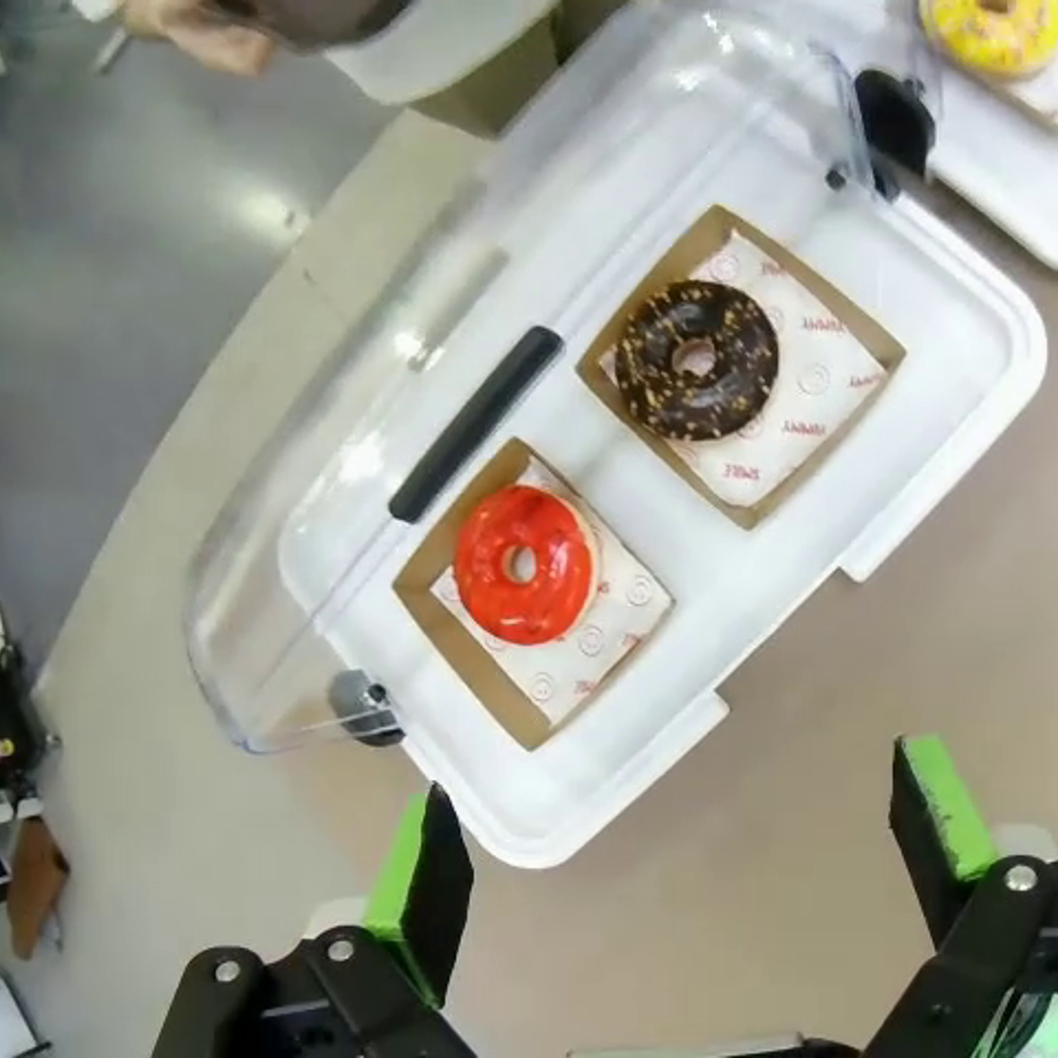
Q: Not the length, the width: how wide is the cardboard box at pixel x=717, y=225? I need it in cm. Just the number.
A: 14.9
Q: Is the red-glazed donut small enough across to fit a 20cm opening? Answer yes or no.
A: Yes.
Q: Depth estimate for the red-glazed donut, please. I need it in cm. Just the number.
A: 46.3
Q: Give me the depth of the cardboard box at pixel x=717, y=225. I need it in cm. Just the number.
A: 43.4
